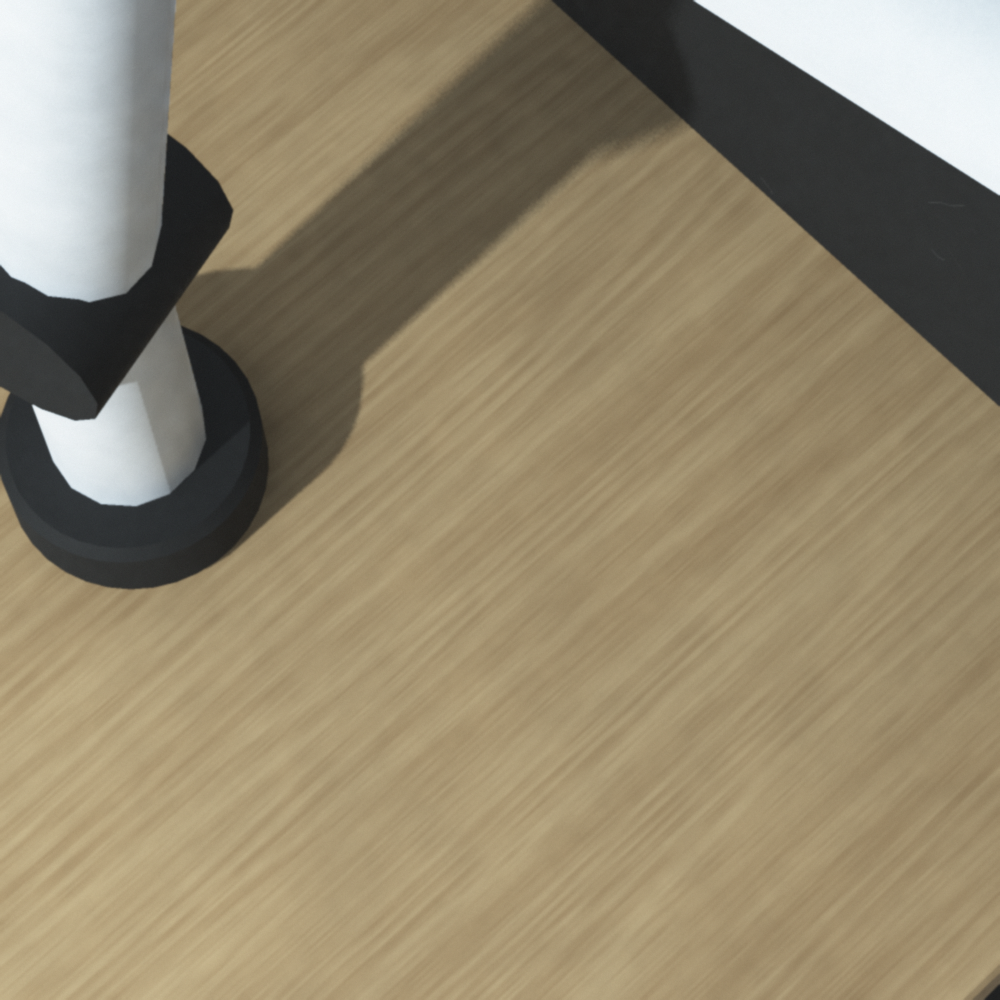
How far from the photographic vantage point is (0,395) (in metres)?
1.29

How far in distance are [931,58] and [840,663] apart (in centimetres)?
59.9

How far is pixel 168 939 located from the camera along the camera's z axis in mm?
1207

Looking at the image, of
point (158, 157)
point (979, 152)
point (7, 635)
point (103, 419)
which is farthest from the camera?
point (7, 635)

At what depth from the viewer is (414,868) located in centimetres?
121.4

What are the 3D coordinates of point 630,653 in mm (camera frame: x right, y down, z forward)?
(48, 56, 1243)

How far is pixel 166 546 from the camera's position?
1.23m

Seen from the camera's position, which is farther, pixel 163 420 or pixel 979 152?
pixel 163 420

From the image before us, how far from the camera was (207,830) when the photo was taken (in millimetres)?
1222

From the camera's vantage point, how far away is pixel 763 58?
122.7 centimetres

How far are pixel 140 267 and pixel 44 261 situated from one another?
0.04 meters

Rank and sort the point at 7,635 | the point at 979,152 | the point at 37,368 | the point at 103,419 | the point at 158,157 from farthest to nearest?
the point at 7,635 → the point at 103,419 → the point at 37,368 → the point at 158,157 → the point at 979,152

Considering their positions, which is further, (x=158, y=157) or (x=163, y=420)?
(x=163, y=420)

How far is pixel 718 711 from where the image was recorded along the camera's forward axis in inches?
48.57

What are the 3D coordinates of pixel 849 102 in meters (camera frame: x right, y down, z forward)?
(0.123, -0.139, 1.196)

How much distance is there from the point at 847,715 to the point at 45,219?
14.93 inches

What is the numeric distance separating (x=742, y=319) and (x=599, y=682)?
0.16 m

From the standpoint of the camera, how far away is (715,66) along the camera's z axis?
1266mm

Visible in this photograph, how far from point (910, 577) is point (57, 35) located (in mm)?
476

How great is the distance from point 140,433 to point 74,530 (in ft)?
0.22

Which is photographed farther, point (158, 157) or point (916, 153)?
point (916, 153)

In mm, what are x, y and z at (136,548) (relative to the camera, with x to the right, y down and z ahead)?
(-131, 17, 1227)

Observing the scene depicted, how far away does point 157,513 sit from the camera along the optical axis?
123.1 cm
